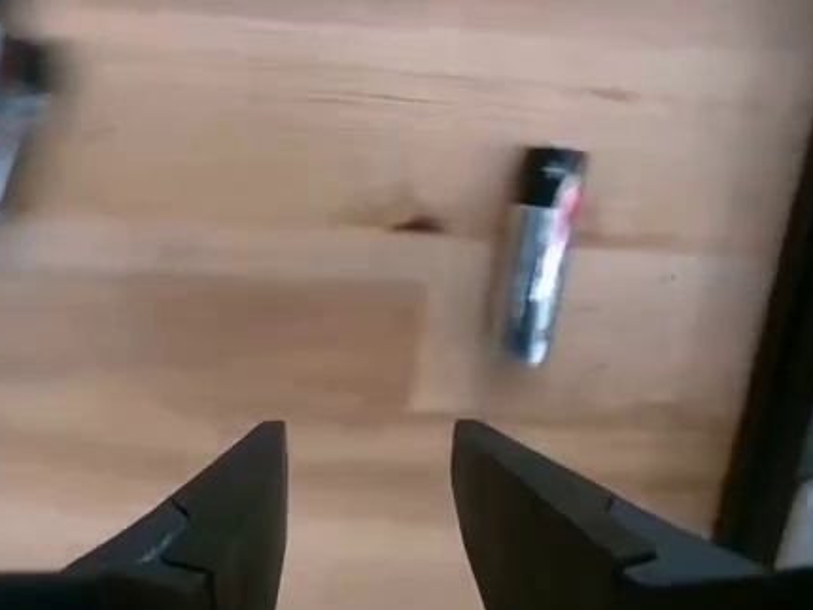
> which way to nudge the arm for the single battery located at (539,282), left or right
right
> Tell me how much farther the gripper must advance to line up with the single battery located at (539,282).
1.9 in
